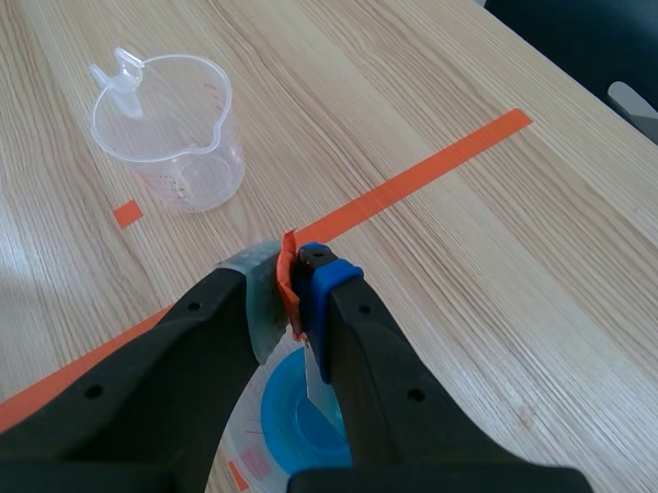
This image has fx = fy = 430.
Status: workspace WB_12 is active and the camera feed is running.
1. Looking at this photo, what's the depth of pixel (406, 245) in millimetres?
336 mm
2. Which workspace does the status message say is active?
The active workspace is WB_12.
3. What is the distance between the camera and the cup at (171, 129) in millimetres?
354 mm
4. Need the closer of pixel (443, 285) and pixel (525, 456) to the camera.
pixel (525, 456)
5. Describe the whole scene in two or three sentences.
A black gripper reaches over a table with a light wood-grain surface, with orange and blue material wrapped around its fingertips. A clear plastic cup with a spout stands on the table, and another clear container with something blue in it is partly hidden below the gripper. A long strip of orange tape runs diagonally across the table, and a dark object is visible in the top right corner.
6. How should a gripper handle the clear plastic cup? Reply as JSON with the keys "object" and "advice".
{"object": "clear plastic cup", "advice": "Grip it gently so the thin plastic does not bend, and keep it upright while moving it."}
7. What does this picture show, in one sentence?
It shows a black gripper above a wood-grain table with two clear containers and strips of orange tape.
